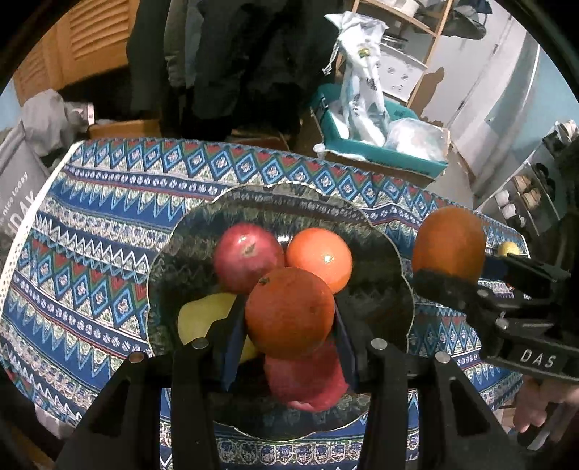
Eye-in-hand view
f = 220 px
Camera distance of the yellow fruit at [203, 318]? By my estimate, the yellow fruit at [203, 318] is 152 mm from the camera.
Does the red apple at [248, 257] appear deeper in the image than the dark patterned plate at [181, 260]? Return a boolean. False
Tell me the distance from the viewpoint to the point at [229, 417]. By my estimate, the point at [229, 417] is 133 mm from the camera.
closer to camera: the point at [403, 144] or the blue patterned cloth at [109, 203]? Checking the point at [403, 144] against the blue patterned cloth at [109, 203], the one with less depth is the blue patterned cloth at [109, 203].
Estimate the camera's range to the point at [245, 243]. The distance from the camera to the point at [245, 243] comes out to 185 mm.
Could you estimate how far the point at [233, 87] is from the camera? Measured from the camera, the point at [233, 87] is 376 mm away.
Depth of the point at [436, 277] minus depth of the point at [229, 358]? The point at [436, 277] is farther from the camera than the point at [229, 358] by 34 mm.
